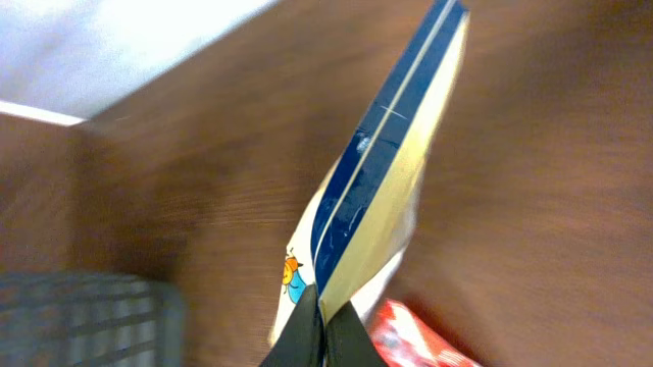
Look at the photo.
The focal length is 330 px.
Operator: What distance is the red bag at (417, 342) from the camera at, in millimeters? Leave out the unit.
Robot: 241
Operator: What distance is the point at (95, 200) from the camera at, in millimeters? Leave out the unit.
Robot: 610
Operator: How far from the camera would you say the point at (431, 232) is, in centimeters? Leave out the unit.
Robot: 25.1
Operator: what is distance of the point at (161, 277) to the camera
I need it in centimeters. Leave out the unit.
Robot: 45.4
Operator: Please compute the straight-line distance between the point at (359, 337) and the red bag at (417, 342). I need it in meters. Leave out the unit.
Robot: 0.204
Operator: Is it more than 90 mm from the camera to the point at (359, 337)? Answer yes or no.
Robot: No.
